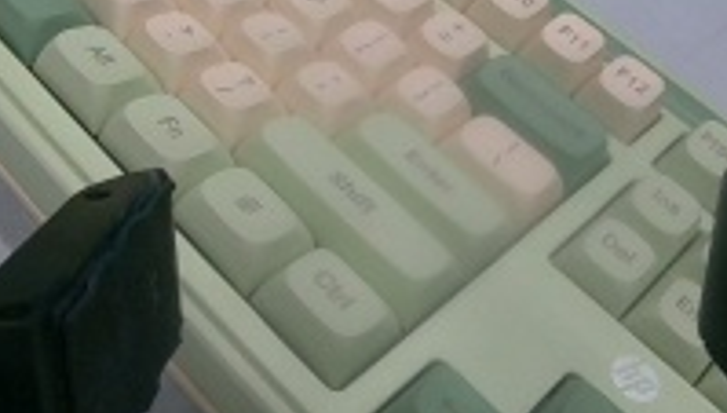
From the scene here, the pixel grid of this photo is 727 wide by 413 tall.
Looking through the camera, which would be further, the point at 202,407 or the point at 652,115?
the point at 652,115

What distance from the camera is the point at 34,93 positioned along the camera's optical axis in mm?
162

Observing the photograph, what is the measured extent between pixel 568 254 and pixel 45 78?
115mm

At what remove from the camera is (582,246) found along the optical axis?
6.50 inches

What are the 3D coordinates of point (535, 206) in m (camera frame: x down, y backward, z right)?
(0.000, -0.170, 0.037)

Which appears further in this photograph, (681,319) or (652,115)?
(652,115)

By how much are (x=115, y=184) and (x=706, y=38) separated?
0.905ft

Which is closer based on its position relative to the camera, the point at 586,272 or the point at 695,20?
the point at 586,272

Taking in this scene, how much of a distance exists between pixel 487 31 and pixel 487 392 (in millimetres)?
104

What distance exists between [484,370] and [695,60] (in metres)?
0.20

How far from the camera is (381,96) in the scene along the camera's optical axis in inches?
7.20

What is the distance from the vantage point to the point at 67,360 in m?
0.07

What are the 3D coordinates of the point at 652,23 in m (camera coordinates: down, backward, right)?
(-0.070, -0.302, 0.111)

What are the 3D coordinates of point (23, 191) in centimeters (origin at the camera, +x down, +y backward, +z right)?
(-0.3, -16.4, -7.0)

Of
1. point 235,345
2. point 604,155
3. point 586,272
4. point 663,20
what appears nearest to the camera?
point 235,345

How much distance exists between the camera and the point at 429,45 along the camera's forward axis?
0.19m

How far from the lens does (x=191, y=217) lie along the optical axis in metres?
0.15

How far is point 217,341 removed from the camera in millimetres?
139

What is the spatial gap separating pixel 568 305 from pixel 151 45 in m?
0.10

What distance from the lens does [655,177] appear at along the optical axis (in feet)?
0.59

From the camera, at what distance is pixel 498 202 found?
170 millimetres

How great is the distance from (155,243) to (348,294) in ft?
0.18

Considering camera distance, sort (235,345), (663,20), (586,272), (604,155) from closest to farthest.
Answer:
(235,345) → (586,272) → (604,155) → (663,20)
